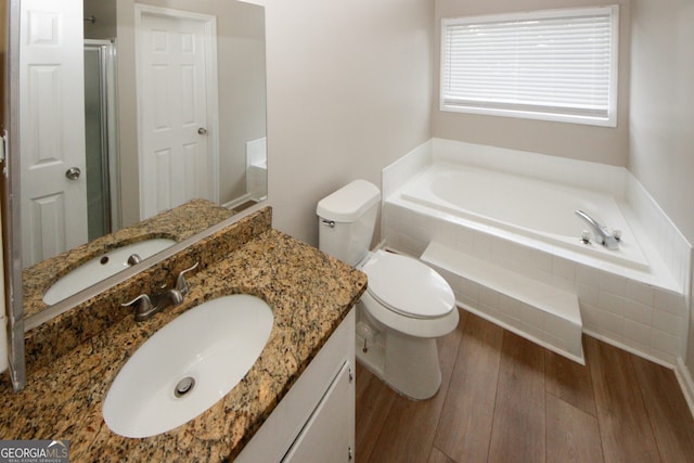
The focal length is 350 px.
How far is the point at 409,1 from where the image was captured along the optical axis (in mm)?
2566

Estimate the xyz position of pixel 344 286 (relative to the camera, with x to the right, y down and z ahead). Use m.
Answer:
(-0.01, 0.16, 1.03)

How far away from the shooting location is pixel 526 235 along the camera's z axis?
2201 millimetres

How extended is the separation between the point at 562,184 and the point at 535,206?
30cm

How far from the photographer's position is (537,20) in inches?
108

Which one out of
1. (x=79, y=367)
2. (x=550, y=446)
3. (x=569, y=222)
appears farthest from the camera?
(x=569, y=222)

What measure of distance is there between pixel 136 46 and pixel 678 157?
2366 millimetres

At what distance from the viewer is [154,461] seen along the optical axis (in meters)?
0.56

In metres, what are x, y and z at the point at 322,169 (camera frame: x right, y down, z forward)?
(-0.13, -0.33, 1.86)

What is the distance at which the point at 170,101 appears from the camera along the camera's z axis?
0.99m

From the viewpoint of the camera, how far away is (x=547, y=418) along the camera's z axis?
152cm

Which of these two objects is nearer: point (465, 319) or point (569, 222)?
point (465, 319)

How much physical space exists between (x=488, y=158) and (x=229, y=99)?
8.54 feet

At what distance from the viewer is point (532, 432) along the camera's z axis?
1.47 metres

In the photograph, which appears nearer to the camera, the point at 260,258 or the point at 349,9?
the point at 260,258

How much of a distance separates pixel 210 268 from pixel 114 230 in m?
0.30

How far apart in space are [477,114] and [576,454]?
2652 mm

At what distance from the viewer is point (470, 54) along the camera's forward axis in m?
3.11

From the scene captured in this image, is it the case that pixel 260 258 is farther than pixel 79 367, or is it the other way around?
pixel 260 258

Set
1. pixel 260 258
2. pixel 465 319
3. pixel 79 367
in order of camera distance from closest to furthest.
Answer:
1. pixel 79 367
2. pixel 260 258
3. pixel 465 319

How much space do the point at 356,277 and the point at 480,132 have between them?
2.63 metres

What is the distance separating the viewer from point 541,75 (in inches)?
112

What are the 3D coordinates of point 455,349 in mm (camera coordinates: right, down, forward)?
(602, 652, 1919)
